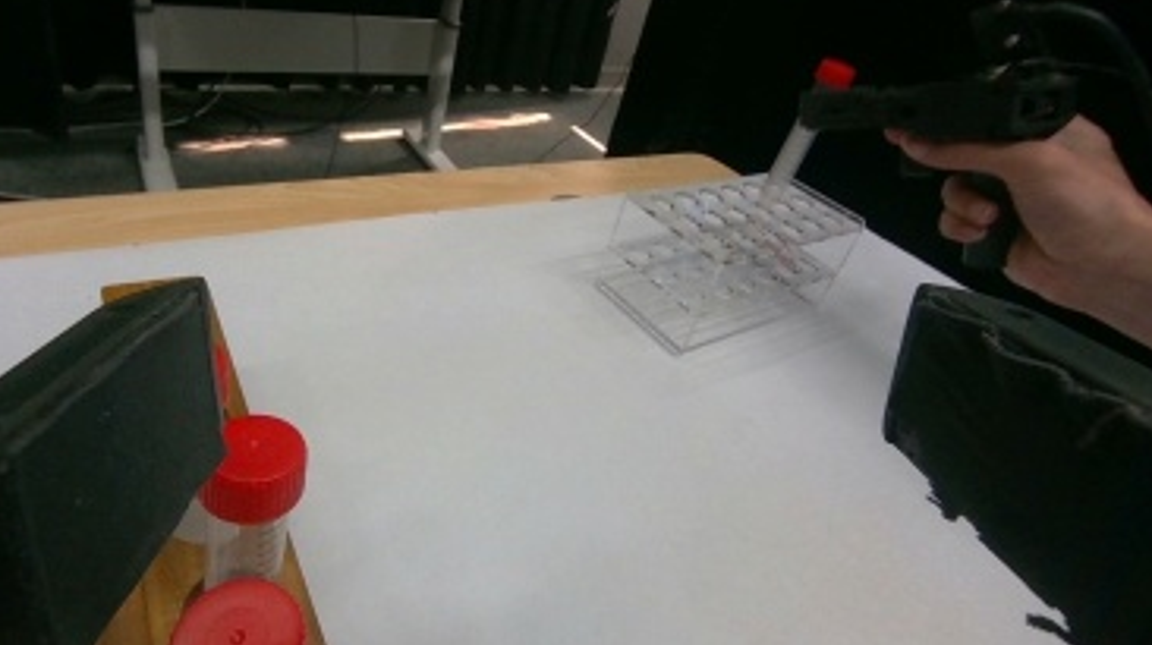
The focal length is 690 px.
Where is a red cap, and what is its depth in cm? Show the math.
Position in the image: (240, 621)
Endpoints: (180, 618), (300, 618)
Apparent size = 300 - 180 = 120 px
Actual size ~ 2.6 cm
Depth = focal length * actual size / apparent size = 690 * 2.6 / 120 = 14.9 cm
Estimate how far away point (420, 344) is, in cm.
37.8
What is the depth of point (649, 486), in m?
0.326
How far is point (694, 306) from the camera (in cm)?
44.7
